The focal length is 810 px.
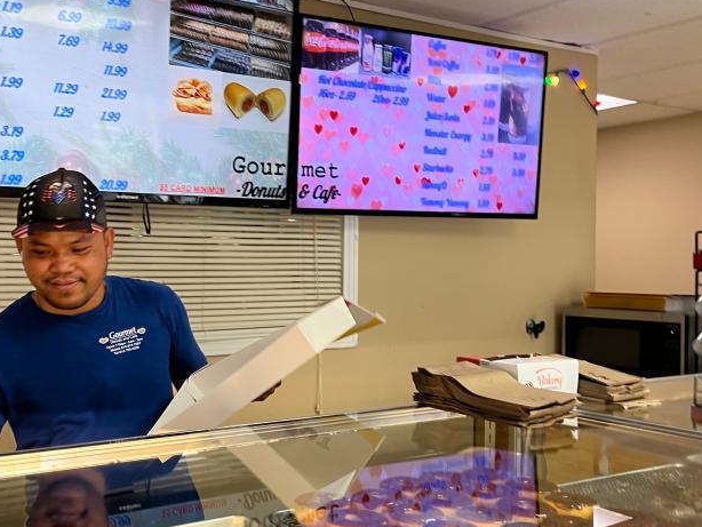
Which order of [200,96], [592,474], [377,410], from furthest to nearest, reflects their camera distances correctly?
[200,96] → [377,410] → [592,474]

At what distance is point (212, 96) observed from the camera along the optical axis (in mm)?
3057

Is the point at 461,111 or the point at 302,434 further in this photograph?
the point at 461,111

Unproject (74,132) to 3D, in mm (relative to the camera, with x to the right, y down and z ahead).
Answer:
(-937, -447, 2714)

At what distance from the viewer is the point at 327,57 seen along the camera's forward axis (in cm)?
337

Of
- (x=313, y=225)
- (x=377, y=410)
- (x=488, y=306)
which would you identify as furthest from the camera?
(x=488, y=306)

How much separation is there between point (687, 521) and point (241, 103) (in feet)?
7.75

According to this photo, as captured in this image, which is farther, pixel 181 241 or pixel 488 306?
pixel 488 306

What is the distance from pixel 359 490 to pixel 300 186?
2178 mm

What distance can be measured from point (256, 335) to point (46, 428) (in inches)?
62.8

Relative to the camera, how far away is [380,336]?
3.85 metres

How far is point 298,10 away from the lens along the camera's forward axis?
3296 millimetres

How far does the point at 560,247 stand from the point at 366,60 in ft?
5.73

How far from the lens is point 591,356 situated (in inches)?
177

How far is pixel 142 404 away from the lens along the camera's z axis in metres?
2.02

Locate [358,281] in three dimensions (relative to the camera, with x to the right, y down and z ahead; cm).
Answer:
(3, 9, 376)

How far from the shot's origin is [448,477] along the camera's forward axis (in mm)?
1351

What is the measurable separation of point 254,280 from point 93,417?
155cm

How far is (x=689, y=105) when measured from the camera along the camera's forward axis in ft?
20.7

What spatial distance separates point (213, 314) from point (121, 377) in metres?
1.32

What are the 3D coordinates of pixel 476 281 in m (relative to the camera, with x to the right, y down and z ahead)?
(0.63, 0.10, 4.23)

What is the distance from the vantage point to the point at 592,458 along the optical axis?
1.45 meters

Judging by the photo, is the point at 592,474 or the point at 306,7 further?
the point at 306,7
